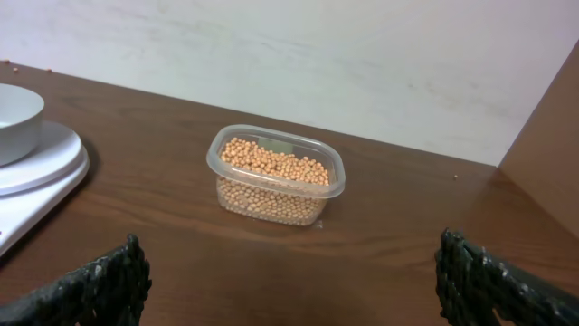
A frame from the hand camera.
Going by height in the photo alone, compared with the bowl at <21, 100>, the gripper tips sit lower.
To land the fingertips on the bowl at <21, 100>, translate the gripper 28.3 cm to the left, 0.2 cm up and 23.3 cm forward.
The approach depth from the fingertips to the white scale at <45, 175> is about 17.5 cm.
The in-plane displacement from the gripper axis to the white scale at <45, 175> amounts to 23.3 cm to the left and 5.7 cm down.
